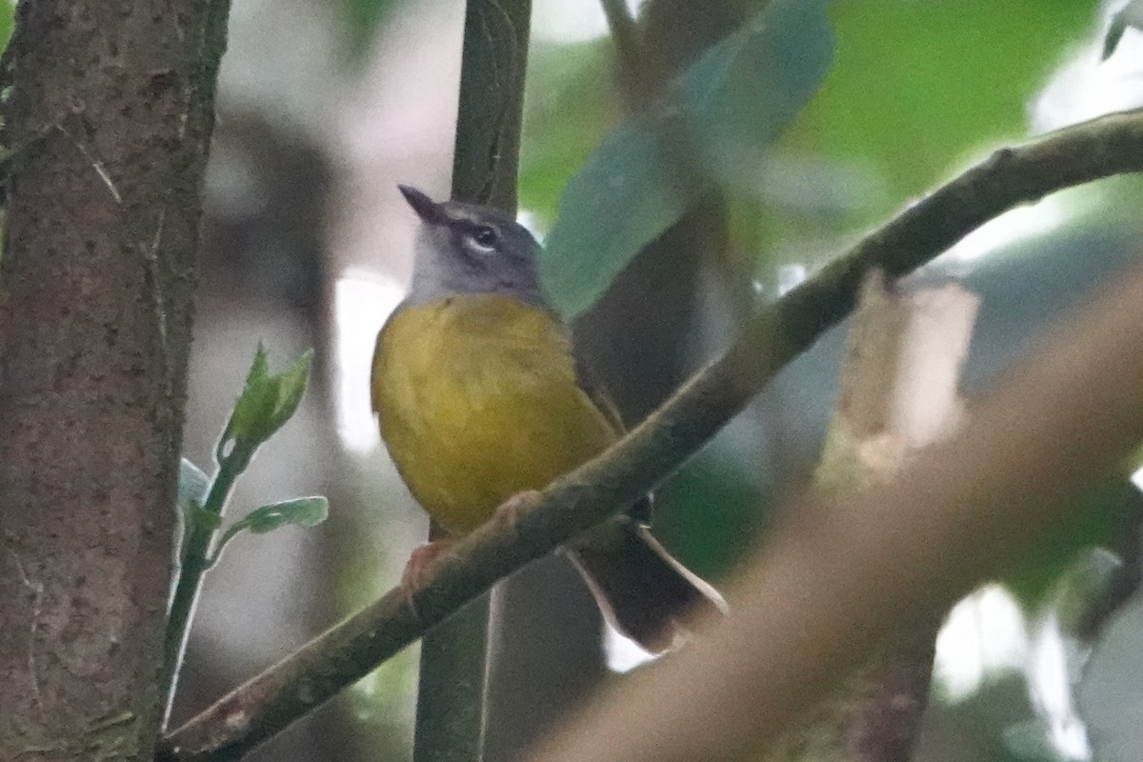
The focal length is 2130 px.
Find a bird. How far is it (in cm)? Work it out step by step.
Position in the image: (511, 411)
Edge pixels: (401, 185), (658, 651)
Apparent size = √((658 - 401)² + (651 - 185)²) = 532 px
True size ≈ 13.2 cm
Distance = focal length · true size / apparent size = 2130 · 13.2 / 532 = 52.8 cm
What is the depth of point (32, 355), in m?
0.393
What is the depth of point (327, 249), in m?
0.628
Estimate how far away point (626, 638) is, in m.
0.520
